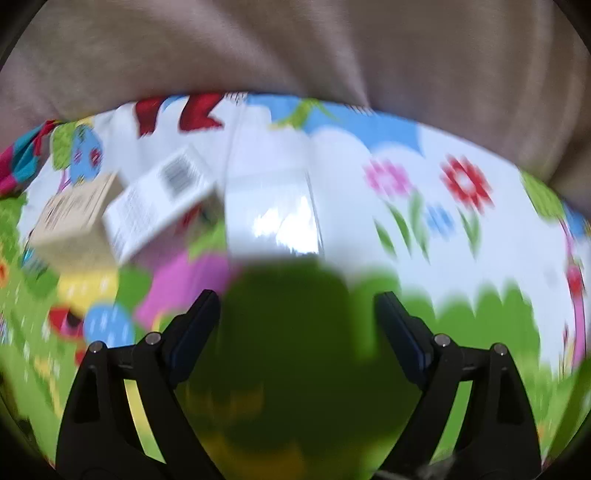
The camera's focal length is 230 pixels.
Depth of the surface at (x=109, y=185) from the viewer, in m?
Approx. 0.103 m.

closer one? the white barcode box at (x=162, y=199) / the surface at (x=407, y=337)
The surface at (x=407, y=337).

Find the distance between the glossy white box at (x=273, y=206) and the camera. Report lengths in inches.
Approx. 3.8 in.

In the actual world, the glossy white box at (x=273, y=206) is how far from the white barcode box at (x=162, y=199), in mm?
Approx. 58 mm.

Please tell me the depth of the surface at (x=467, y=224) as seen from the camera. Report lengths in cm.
Approx. 11.5 cm.

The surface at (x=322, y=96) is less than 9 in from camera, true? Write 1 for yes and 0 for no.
1

